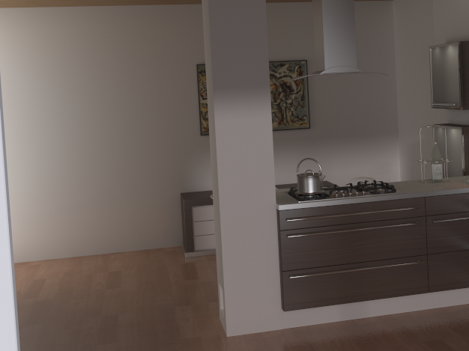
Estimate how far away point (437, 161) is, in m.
5.26
